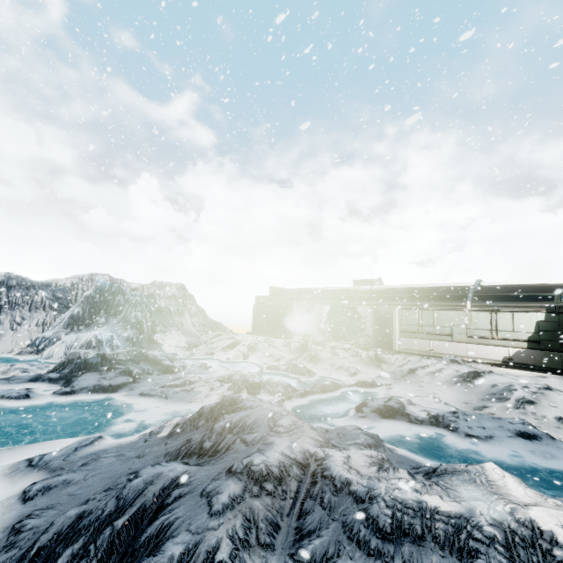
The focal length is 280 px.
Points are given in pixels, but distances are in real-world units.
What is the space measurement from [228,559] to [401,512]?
1628 mm

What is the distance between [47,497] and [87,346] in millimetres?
13824

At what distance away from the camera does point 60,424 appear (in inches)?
317

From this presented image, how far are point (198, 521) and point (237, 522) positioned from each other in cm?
38

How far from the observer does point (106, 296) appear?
22.8 m

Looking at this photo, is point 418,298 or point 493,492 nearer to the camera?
point 493,492

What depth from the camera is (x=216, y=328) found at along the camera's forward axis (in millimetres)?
27297

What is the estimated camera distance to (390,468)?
3711 mm

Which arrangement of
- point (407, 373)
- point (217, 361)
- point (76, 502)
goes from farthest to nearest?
1. point (217, 361)
2. point (407, 373)
3. point (76, 502)

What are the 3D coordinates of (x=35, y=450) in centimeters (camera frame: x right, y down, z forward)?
(-536, 369, 614)

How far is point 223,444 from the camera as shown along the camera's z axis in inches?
163

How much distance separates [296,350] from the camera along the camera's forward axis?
1838cm

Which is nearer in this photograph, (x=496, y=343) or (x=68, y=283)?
(x=496, y=343)

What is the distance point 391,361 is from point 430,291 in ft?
20.4

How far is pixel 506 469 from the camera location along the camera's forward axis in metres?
6.70

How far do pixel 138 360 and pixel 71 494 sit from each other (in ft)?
30.5

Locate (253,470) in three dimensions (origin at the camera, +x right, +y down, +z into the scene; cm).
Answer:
(-33, 221, 330)

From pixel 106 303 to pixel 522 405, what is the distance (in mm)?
25470

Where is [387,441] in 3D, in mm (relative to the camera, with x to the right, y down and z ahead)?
(2892, 4356, 7680)

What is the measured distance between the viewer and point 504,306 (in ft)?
48.0

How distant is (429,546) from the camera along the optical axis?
7.85 ft

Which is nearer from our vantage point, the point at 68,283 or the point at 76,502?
the point at 76,502

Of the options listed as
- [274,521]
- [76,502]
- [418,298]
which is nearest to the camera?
[274,521]
